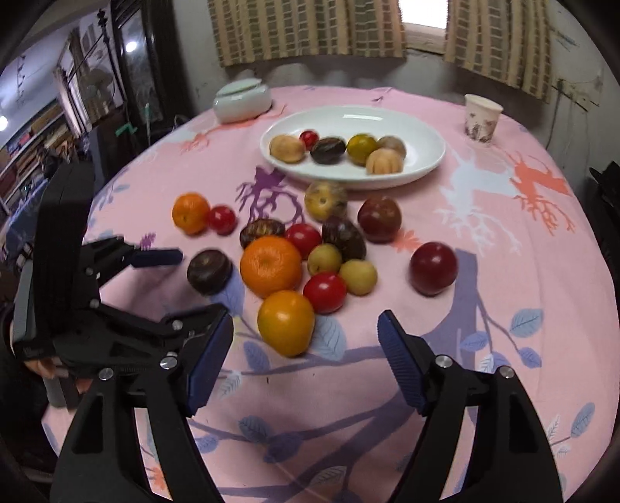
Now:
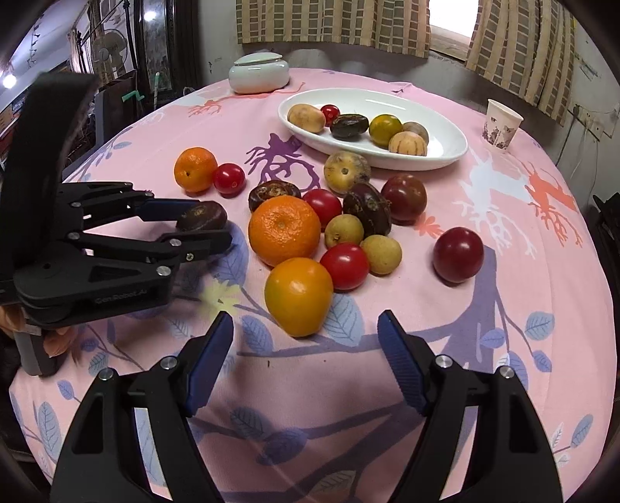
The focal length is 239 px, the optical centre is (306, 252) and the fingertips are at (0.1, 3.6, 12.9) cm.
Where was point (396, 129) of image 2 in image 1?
[371, 147]
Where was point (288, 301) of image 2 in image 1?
[277, 328]
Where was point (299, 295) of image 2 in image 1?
[285, 323]
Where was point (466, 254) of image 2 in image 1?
[438, 267]
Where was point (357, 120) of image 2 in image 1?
[333, 145]
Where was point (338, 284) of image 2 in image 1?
[320, 309]
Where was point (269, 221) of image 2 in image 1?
[255, 262]
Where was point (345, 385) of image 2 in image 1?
[333, 393]
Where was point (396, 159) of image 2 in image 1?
[371, 181]
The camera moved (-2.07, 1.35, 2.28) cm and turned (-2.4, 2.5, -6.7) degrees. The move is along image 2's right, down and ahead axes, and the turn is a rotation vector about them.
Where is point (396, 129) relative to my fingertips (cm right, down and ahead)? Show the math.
In image 1: (371, 147)
Lens distortion: too large to triangulate
Estimated depth ≈ 22.7 cm
Right of the camera ≈ 9.9 cm
Down from the camera ≈ -13.8 cm
From the fingertips = (right, down, depth) - fingertips = (9.9, -13.8, 22.7) - (0.1, 3.6, 12.9) = (9.8, -17.4, 9.8) cm
Between the fingers? no
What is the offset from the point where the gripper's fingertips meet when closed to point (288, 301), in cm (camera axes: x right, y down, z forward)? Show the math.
In image 1: (277, 328)
Lens distortion: too large to triangulate
Estimated depth ≈ 11.8 cm
Right of the camera = (x - centre x) · depth / focal length = (288 - 306) · 11.8 / 239 = -0.9 cm
Down from the camera = (y - centre y) · depth / focal length = (301 - 252) · 11.8 / 239 = 2.4 cm
From the fingertips = (right, down, depth) - fingertips = (-0.9, 2.4, 11.8) - (0.1, 3.6, 12.9) = (-1.0, -1.2, -1.1) cm
Between the fingers? maybe
